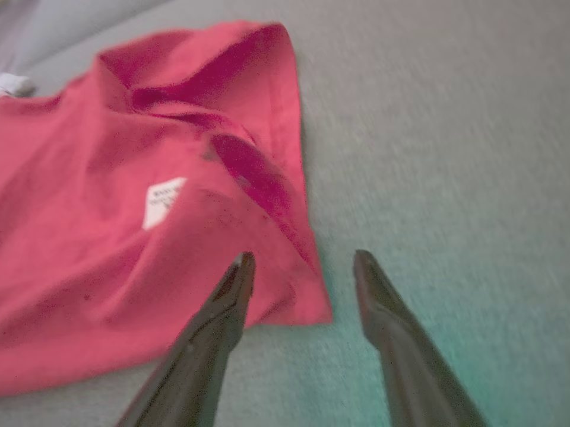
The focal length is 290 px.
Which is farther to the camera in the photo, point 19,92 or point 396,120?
point 19,92

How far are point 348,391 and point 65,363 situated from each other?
14.6 centimetres

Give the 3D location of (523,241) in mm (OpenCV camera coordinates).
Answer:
(100, 11, 115)

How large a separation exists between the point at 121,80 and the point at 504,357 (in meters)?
0.266

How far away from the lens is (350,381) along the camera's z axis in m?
0.112

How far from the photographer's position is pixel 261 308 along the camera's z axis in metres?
0.125

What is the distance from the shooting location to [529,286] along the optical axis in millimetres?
108

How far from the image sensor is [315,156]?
16.1 centimetres

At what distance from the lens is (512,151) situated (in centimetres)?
13.3

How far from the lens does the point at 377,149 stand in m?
0.152

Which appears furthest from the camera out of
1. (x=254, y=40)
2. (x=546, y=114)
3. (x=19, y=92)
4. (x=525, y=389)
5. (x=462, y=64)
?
(x=19, y=92)

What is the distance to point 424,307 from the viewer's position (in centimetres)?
11.5

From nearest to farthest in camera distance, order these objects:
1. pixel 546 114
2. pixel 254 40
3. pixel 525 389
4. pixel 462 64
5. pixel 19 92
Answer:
pixel 525 389, pixel 546 114, pixel 462 64, pixel 254 40, pixel 19 92

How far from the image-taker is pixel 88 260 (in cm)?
15.8

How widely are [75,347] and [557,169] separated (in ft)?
0.822

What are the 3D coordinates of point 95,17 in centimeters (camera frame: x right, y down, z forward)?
(-31.1, -32.3, 50.4)

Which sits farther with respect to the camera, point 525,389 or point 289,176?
point 289,176

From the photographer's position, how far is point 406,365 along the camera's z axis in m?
0.066

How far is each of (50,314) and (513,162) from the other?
0.811ft

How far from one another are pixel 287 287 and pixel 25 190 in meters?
0.206

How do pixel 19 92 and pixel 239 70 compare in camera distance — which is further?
pixel 19 92

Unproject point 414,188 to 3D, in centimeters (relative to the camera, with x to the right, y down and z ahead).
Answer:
(6.2, -1.2, 13.8)

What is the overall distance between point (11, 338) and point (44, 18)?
64.6 cm
